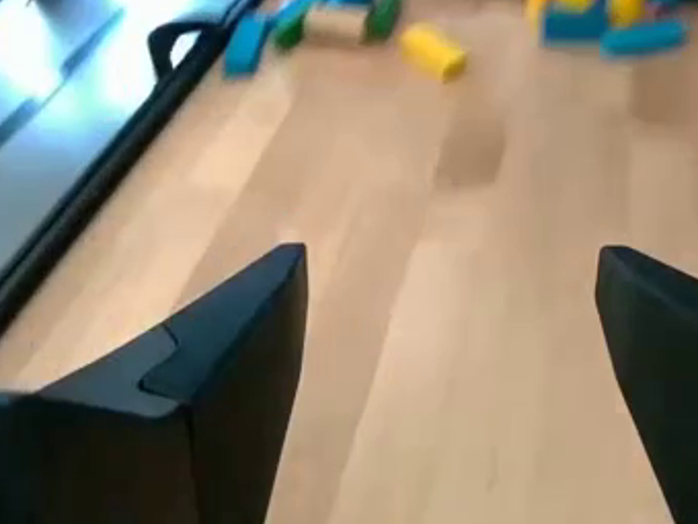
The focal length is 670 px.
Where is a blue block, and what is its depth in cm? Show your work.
Location: (645, 38)
Endpoints: (601, 46), (684, 32)
Apparent size = √((684 − 601)² + (46 − 32)²) = 84 px
Actual size ≈ 7.4 cm
Depth = focal length × actual size / apparent size = 670 × 7.4 / 84 = 59.0 cm
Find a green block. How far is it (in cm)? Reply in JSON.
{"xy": [380, 23], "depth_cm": 63.9}
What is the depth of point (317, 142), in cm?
53.4
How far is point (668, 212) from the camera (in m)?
0.45
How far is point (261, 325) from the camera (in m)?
0.08
